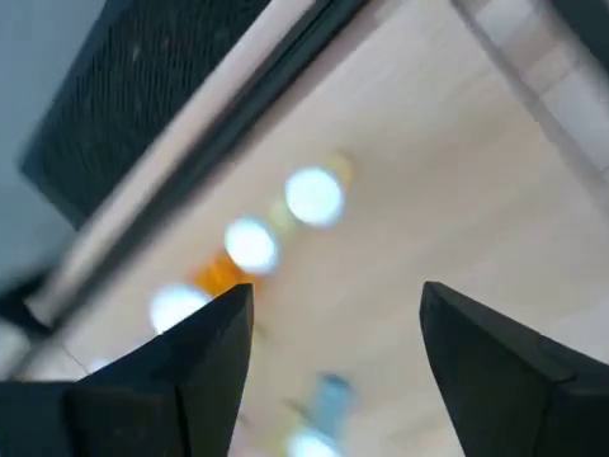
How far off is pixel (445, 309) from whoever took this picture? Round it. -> 9 centimeters.
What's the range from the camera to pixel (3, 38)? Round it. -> 119 centimeters.
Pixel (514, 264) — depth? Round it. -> 24 centimeters.
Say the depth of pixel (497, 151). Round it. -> 22 centimeters.
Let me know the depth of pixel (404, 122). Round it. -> 23 centimeters.
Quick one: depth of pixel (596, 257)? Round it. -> 23 centimeters.
